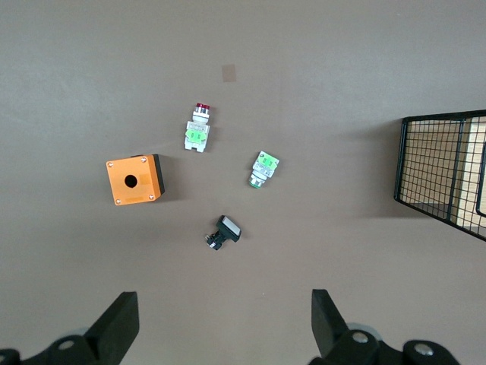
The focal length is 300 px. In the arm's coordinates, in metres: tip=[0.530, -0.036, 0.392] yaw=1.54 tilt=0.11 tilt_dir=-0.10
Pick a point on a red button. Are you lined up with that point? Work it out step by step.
Red button: at (198, 128)
Spot straight below the gripper: (241, 177)
Gap right in the picture ~ -0.073 m
Gap up in the picture ~ 0.094 m
Picture right, in the arm's axes = (cos(yaw), sin(yaw)) = (cos(1.54), sin(1.54)) = (0.031, 1.000)
Picture up, in the arm's axes = (-sin(yaw), cos(yaw)) = (-1.000, 0.031)
Move = gap right * picture right + gap up * picture up = -0.073 * (0.031, 1.000) + 0.094 * (-1.000, 0.031) = (-0.096, -0.070) m
Target = tip + move = (0.530, -0.036) + (-0.096, -0.070) = (0.434, -0.106) m
Distance to move = sqrt((-0.096)**2 + (-0.070)**2) = 0.119 m
Lined up (within 0.02 m)? 0.119 >= 0.02, so no
